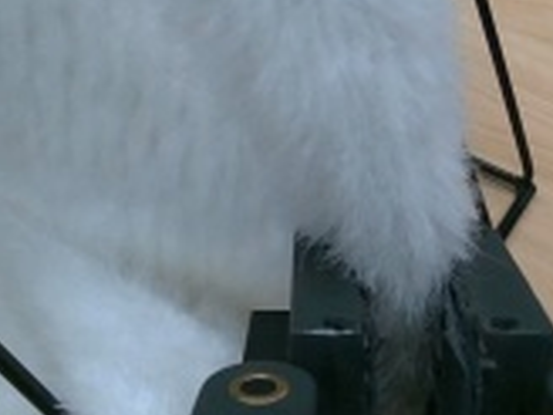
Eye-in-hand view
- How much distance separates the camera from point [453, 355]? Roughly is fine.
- 82 mm
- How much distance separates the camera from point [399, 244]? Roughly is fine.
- 90 mm
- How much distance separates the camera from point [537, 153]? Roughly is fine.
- 257 mm
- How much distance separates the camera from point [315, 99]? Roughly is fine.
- 89 mm
